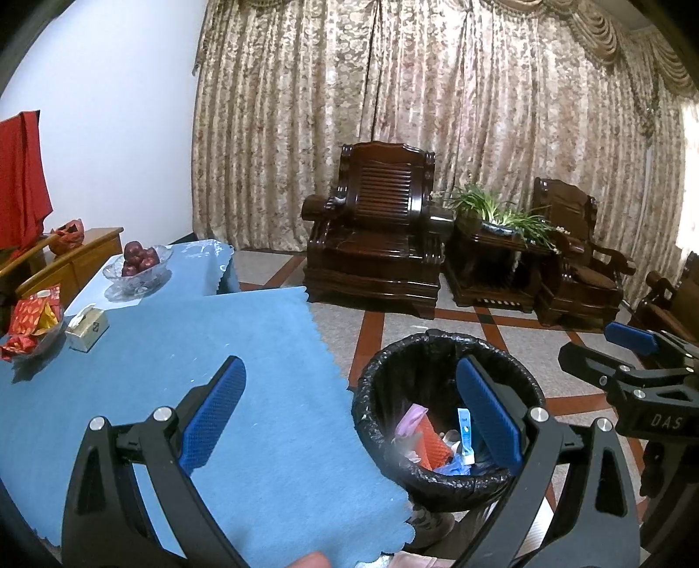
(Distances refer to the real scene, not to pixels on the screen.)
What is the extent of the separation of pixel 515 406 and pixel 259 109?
8.384 ft

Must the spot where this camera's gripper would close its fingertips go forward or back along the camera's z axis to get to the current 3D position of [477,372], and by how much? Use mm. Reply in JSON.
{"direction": "back", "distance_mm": 36}

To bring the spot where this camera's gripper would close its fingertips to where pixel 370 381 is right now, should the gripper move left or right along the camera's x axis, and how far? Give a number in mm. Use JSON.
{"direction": "right", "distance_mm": 29}

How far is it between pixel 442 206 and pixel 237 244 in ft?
6.180

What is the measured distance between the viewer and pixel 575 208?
5.444ft

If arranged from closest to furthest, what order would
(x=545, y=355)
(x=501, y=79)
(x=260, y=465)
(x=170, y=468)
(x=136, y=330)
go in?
(x=170, y=468) < (x=260, y=465) < (x=136, y=330) < (x=545, y=355) < (x=501, y=79)

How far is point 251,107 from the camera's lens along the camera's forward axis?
186.8 cm

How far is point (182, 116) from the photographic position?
70.26 inches

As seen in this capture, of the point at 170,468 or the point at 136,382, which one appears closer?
the point at 170,468

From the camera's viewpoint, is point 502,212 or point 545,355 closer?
point 545,355

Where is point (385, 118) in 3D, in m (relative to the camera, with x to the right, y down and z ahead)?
(0.254, -1.295, 1.763)

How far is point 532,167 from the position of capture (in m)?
1.700

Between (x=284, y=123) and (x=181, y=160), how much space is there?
3.519ft

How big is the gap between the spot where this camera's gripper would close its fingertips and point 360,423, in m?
0.265

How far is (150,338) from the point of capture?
480 mm

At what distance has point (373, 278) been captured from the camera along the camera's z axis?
1509 millimetres

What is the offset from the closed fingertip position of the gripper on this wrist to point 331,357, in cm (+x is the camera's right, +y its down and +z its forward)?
(-3.9, 9.9, 37.4)

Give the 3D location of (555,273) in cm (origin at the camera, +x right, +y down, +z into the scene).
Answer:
(134.8, -8.9, 140.9)

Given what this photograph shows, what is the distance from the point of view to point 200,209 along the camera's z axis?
2.326 m

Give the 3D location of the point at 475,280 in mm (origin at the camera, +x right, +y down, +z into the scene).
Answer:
(856, -45, 1738)

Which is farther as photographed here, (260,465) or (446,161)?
(446,161)

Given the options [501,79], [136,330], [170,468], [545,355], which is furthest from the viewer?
[501,79]

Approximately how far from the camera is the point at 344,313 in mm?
1538

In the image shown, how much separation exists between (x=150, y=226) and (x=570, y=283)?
10.525 ft

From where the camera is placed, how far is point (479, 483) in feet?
0.797

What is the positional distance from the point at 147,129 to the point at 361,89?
1.783m

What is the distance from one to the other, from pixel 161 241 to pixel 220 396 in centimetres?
254.8
